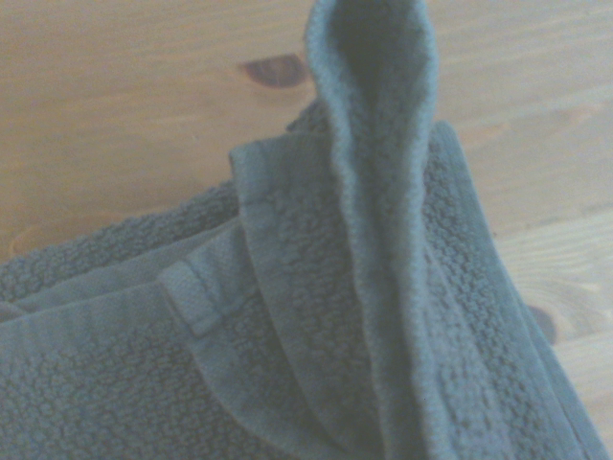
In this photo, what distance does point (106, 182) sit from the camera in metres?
0.205

